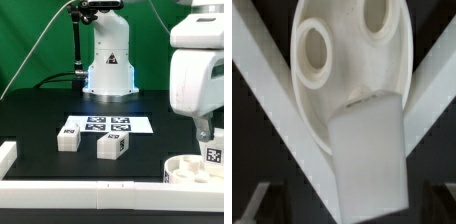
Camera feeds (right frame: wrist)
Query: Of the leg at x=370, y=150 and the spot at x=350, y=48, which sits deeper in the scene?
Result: The spot at x=350, y=48, it's more distant.
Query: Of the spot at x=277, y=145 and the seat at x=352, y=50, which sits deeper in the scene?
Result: The spot at x=277, y=145, it's more distant.
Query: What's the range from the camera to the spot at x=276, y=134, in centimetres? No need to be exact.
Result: 17cm from the camera.
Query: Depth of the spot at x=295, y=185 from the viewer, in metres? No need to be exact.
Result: Depth: 0.19m.
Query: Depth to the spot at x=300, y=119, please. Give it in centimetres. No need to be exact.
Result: Roughly 14cm from the viewpoint.
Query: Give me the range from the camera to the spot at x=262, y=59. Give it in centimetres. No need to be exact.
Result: Looks like 13cm.
